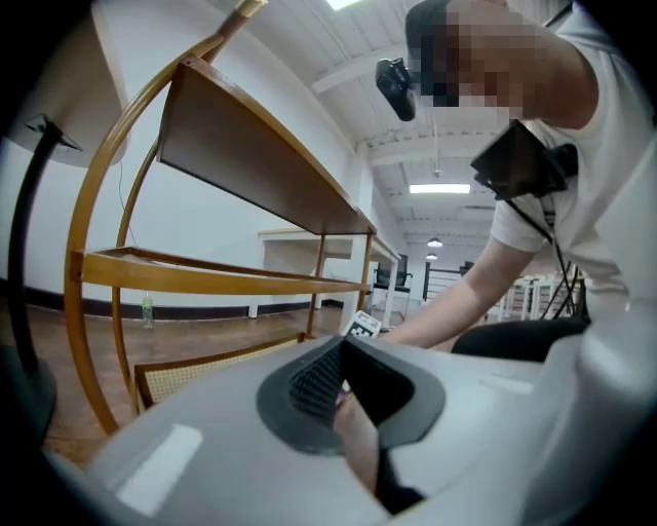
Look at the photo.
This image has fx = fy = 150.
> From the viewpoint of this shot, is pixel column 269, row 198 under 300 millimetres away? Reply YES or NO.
NO
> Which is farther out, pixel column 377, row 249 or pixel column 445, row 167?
pixel column 445, row 167
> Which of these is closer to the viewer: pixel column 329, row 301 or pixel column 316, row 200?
pixel column 316, row 200
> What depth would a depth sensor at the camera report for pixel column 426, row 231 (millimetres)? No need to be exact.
4512 millimetres
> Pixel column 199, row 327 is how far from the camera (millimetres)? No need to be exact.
788 millimetres
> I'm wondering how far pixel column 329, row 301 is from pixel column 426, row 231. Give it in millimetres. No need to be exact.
4148 millimetres
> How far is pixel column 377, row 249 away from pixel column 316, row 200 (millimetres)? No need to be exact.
608 millimetres
